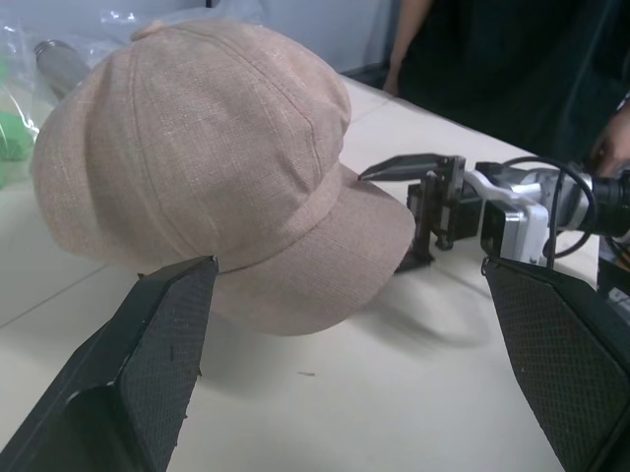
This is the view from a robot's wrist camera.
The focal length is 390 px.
spatial distance the spot at pixel (x=167, y=219) to the cap at (x=198, y=147): 3.3 cm
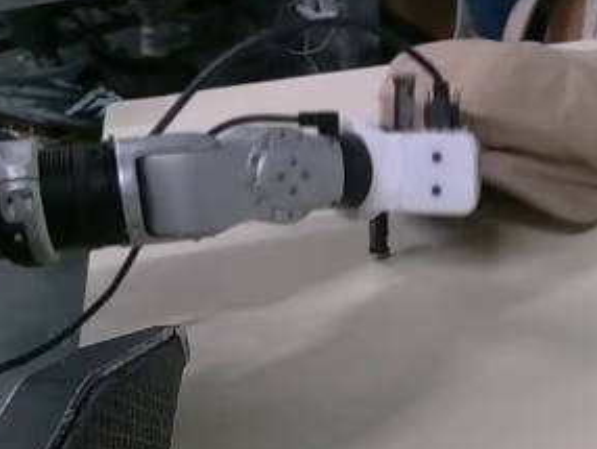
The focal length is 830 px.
spatial distance the spot at pixel (x=209, y=335) to the spot at pixel (x=506, y=145): 23.2 cm
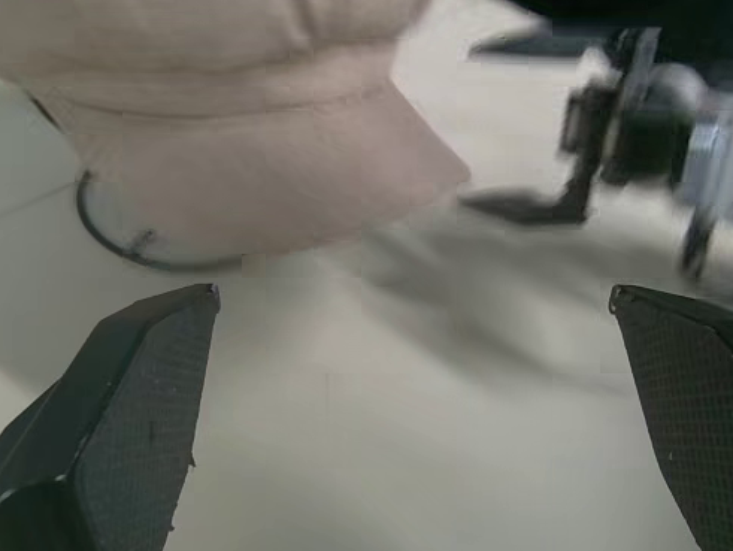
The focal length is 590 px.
spatial distance the cap at (x=212, y=90) to the hat stand at (x=123, y=238): 16.0 cm
